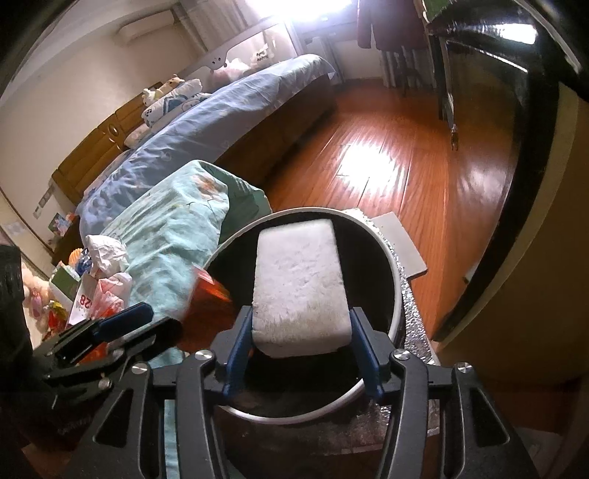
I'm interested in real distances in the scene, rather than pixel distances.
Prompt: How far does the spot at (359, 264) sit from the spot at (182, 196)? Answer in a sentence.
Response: The vector from the spot at (182, 196) to the spot at (359, 264) has a length of 25.8 cm.

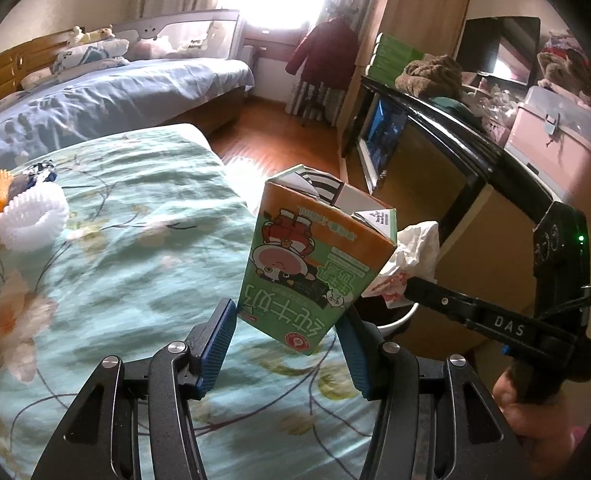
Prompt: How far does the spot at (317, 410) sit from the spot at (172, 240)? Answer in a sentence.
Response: The vector from the spot at (172, 240) to the spot at (317, 410) has a length of 16.7 cm.

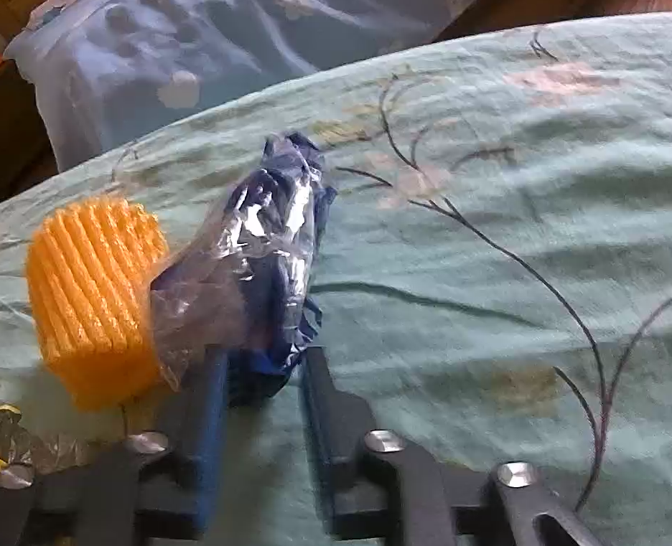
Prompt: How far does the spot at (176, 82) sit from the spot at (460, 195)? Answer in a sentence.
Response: The vector from the spot at (460, 195) to the spot at (176, 82) has a length of 28.9 cm.

